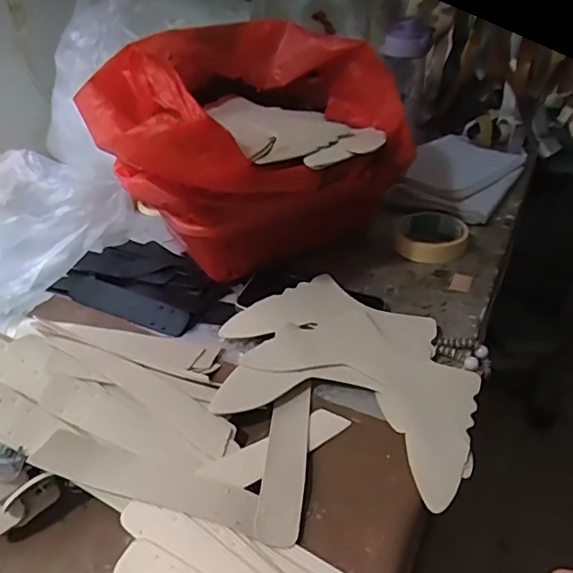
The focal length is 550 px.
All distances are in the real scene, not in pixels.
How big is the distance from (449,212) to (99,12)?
19.96 inches

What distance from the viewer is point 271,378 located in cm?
51.3

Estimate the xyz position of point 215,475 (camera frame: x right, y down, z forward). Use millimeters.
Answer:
(-55, 147, 428)

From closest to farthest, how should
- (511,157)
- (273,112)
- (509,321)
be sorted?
(273,112) < (511,157) < (509,321)

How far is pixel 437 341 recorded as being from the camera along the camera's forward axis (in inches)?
22.02

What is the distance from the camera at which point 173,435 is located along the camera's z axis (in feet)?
1.466

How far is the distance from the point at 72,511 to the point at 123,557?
67mm

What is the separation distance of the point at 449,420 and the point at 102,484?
292mm

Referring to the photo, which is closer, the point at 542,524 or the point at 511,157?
the point at 511,157

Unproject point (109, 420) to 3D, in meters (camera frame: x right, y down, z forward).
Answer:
(-0.141, 0.108, 0.440)

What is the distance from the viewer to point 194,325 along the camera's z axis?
610 millimetres

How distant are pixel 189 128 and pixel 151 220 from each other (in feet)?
1.204

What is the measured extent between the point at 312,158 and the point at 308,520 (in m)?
0.338

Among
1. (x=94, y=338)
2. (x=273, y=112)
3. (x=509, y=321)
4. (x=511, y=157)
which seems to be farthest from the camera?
(x=509, y=321)

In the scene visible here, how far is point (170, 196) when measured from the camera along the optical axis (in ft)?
1.846

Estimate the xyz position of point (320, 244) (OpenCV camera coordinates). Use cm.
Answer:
(4.1, -5.2, 66.9)

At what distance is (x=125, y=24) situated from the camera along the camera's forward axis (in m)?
0.767

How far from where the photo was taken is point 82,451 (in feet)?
1.394

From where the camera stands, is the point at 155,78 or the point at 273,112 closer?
the point at 155,78

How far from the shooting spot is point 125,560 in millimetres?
385

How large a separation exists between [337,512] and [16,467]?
243 mm

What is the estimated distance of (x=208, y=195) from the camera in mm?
544
